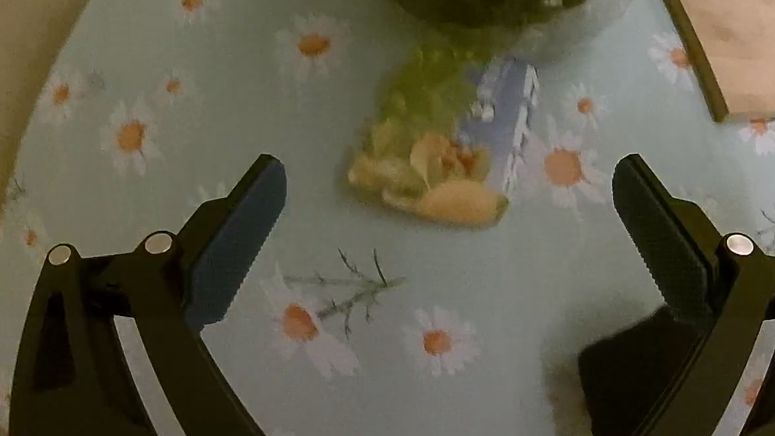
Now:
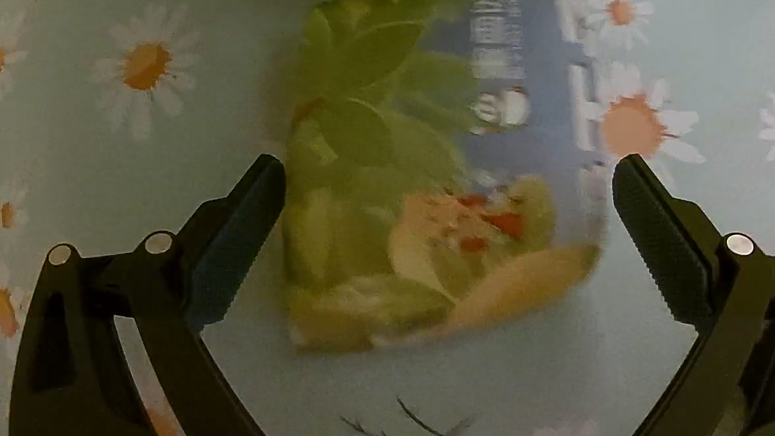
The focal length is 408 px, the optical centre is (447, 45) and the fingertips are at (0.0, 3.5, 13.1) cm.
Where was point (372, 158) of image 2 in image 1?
[421, 112]
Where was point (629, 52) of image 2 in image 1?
[581, 129]
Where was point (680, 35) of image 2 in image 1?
[622, 131]
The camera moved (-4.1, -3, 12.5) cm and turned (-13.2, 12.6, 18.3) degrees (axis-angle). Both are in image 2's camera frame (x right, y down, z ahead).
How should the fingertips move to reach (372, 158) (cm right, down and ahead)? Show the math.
In image 1: (421, 112)
Lens distortion: small
Corrected for the turn = (421, 112) rotated by (13.2, -12.6, -18.3) degrees = (338, 39)
Parallax in y = 39 - 158 = -119 px
Pixels from centre = 39 - 45 = -6 px
Depth = (focal length * move down - pixels from centre * move ahead) / parallax = (408 * (-3) - (-6) * 12.5) / (-119) = (-1224 - (-75)) / (-119) = -1149 / (-119) = 9.7 cm
Right of the camera ~ -1.8 cm
Down from the camera ~ 2.8 cm
Offset = (right, down, depth) - fingertips = (-1.8, 2.8, 9.7) - (0.0, 3.5, 13.1) = (-1.8, -0.7, -3.4) cm
Between the fingers? maybe
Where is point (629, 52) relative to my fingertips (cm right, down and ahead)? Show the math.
In image 1: (581, 129)
Lens distortion: small
Corrected for the turn = (581, 129) rotated by (13.2, -12.6, -18.3) degrees = (491, 4)
Parallax in x = 491 - 629 = -138 px
Pixels from centre = 491 - 447 = 44 px
Depth = (focal length * move right - pixels from centre * move ahead) / parallax = (408 * (-4.1) - 44 * 12.5) / (-138) = (-1672.8 - 550) / (-138) = -2222.8 / (-138) = 16.1 cm
Right of the camera ~ 7.7 cm
Down from the camera ~ 0.3 cm
Offset = (right, down, depth) - fingertips = (7.7, 0.3, 16.1) - (0.0, 3.5, 13.1) = (7.7, -3.2, 3.0) cm
Between the fingers? no
